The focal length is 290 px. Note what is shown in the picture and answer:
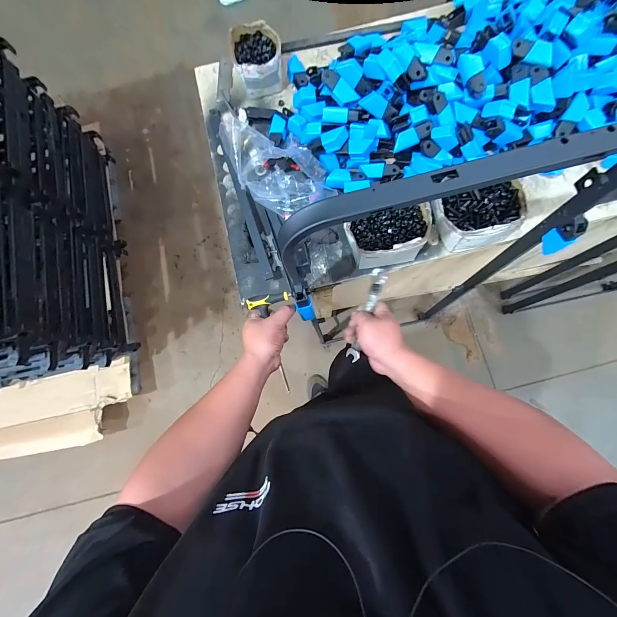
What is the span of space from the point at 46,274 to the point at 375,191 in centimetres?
116.5

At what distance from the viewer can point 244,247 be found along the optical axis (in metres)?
0.65

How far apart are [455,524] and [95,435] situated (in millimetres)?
1546

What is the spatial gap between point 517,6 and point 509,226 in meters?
0.55

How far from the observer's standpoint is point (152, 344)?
146.2 cm

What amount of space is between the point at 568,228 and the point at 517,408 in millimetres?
370

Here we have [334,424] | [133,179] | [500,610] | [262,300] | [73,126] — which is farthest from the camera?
[133,179]

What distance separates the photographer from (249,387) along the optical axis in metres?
0.44

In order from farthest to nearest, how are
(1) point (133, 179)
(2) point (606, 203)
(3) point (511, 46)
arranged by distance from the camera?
(1) point (133, 179)
(2) point (606, 203)
(3) point (511, 46)

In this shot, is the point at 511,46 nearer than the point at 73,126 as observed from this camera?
Yes

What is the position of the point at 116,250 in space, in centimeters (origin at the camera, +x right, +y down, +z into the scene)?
(-91.0, -27.8, 139.7)

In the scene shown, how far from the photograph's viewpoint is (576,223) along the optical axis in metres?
0.51

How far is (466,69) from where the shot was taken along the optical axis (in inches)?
23.98

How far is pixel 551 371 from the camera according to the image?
1387 millimetres

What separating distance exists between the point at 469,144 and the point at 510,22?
0.31 m

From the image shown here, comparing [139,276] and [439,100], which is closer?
[439,100]

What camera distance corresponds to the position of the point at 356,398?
407 mm

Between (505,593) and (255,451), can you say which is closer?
(505,593)

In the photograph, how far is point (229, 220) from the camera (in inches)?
27.09

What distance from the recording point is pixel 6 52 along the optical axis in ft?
3.36

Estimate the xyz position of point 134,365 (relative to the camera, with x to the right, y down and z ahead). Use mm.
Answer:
(-852, 279, 1437)

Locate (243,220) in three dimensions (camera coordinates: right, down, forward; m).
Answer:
(-0.151, -0.203, 0.679)

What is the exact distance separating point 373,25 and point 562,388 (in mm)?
1616
